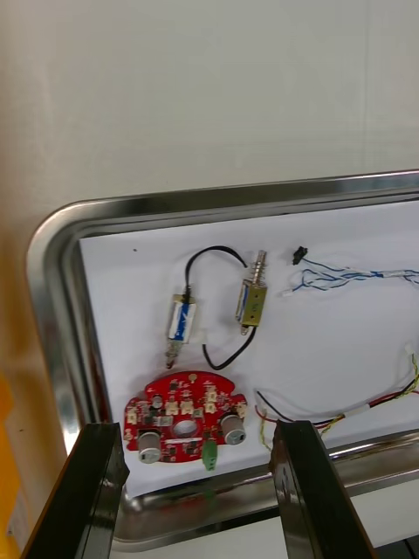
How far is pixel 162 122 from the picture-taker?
213 mm

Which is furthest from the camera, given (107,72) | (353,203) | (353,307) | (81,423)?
(353,307)

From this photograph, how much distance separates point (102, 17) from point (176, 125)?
2.76 inches

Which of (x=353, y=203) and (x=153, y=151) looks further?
(x=353, y=203)

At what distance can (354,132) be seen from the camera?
24.0 centimetres

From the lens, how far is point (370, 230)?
0.258 m

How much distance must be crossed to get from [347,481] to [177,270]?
22.8 centimetres

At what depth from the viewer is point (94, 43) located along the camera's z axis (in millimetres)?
196

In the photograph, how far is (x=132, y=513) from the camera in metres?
0.263

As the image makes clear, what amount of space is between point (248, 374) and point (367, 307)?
0.109 m

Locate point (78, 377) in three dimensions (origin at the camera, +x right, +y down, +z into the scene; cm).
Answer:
(-7.9, 6.9, 22.0)

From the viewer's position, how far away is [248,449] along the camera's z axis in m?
0.284

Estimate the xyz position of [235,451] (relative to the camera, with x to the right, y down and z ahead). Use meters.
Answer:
(0.028, 0.149, 0.282)

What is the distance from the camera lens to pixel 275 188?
8.10 inches

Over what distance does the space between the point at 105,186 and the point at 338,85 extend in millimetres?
170

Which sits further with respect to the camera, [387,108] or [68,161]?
[387,108]

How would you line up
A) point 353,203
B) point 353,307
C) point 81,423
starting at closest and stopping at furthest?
point 81,423, point 353,203, point 353,307

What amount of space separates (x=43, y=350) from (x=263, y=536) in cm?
27.7

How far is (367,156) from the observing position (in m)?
0.247

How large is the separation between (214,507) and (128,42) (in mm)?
331

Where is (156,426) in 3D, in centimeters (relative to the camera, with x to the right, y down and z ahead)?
(-3.3, 11.4, 25.0)

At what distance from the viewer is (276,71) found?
21.9 centimetres
